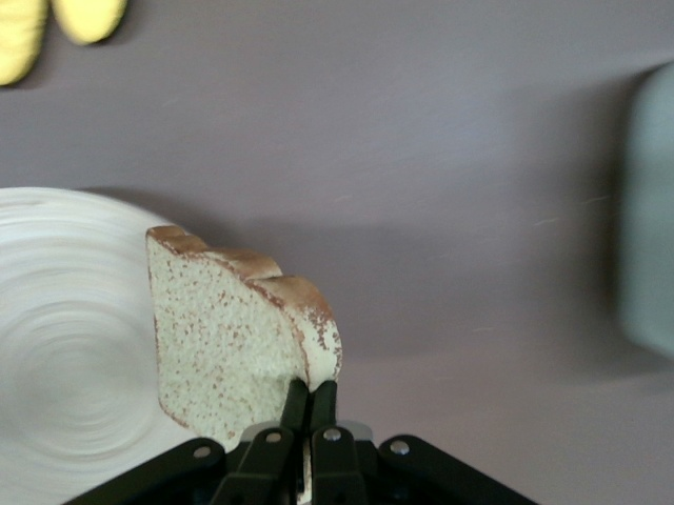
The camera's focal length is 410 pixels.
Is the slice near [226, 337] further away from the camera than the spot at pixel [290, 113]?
No
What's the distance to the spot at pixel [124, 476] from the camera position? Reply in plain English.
About 10.0 centimetres.
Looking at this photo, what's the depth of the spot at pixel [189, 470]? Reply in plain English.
The spot at pixel [189, 470] sits about 10.1 centimetres away.
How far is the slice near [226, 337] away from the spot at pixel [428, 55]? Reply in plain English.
~26.9 centimetres
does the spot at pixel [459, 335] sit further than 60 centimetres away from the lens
No
